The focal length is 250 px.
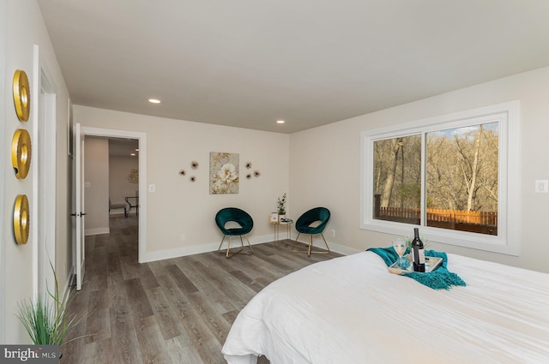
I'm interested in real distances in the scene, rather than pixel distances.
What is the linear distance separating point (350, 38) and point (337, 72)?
592 mm

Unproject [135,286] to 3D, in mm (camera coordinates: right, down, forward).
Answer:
(-1744, 1309, 3109)

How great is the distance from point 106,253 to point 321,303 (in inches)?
186

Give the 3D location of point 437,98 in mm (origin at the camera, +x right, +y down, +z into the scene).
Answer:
(2115, -1094, 3234)

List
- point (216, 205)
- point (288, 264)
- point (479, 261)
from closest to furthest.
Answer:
point (479, 261)
point (288, 264)
point (216, 205)

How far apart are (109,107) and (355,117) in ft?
12.8

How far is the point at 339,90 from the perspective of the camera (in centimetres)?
303

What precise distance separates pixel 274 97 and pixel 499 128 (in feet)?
8.65

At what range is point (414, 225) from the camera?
3615 mm

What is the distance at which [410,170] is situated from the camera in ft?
12.4

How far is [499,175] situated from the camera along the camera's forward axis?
279cm

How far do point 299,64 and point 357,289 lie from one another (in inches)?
78.8

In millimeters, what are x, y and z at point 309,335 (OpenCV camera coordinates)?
(148, 656, 1062)

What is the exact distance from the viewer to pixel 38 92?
1541mm

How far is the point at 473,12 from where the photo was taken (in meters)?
1.64

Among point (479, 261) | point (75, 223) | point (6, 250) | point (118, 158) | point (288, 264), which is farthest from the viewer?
point (118, 158)

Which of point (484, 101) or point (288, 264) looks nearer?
point (484, 101)

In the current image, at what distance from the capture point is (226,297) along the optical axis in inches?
111

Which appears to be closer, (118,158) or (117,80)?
(117,80)

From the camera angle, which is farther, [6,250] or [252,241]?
[252,241]

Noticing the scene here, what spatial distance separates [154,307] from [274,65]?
108 inches

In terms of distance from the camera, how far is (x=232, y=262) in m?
4.04

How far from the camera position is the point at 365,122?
4109mm
